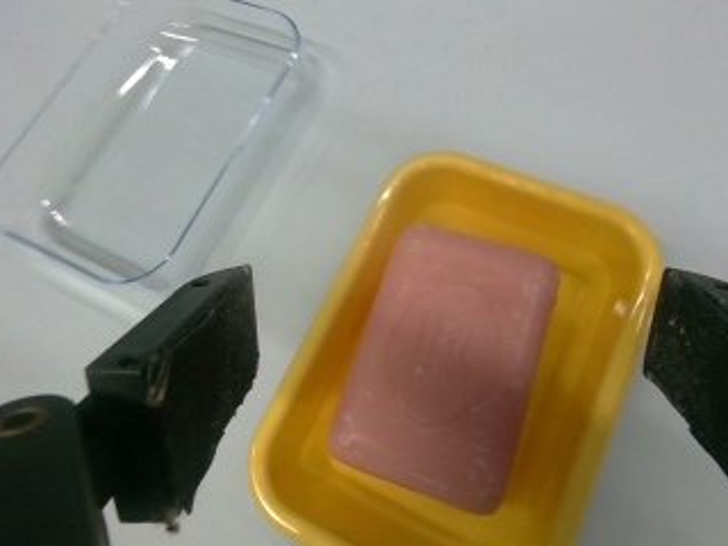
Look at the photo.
Camera-to-pink soap bar at pixel (456,365) range? -> 13.9 cm
Would the yellow soap dish at pixel (513,189) be farther from the viewpoint than point (221,117)? Yes or no? -> no
How much distance separates the camera from point (369,174)? -> 21.2 cm
